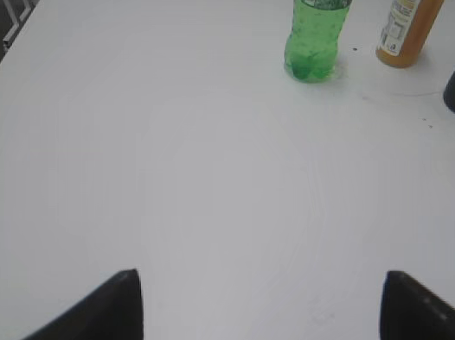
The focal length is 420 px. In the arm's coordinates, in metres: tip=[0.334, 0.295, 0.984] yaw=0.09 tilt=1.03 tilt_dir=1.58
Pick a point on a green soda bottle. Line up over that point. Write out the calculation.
Green soda bottle: pixel (319, 14)
Going straight down, the gripper lands: below the picture
Offset right in the picture: about 0.070 m
Offset up in the picture: about 0.337 m
Picture right, in the arm's axes = (cos(yaw), sin(yaw)) = (cos(0.09), sin(0.09)) = (0.996, 0.090)
Picture up, in the arm's axes = (-sin(yaw), cos(yaw)) = (-0.090, 0.996)
Move = offset right * picture right + offset up * picture up = 0.070 * (0.996, 0.090) + 0.337 * (-0.090, 0.996) = (0.039, 0.342) m
Target = tip + move = (0.334, 0.295) + (0.039, 0.342) = (0.373, 0.637) m
Length of the move = sqrt(0.039^2 + 0.342^2) = 0.344 m
Lined up before moving (within 0.02 m)? 0.344 >= 0.02, so no
